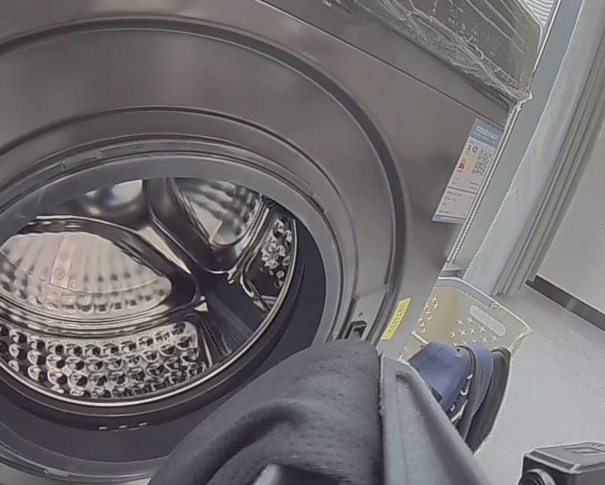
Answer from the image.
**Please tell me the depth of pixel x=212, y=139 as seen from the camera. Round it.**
Somewhere near 24 centimetres.

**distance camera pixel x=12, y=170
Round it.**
I'd estimate 19 centimetres.

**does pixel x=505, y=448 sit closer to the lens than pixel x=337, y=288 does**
No.

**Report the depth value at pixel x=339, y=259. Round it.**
That's 35 centimetres.

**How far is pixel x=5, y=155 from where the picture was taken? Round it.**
Its depth is about 18 centimetres.

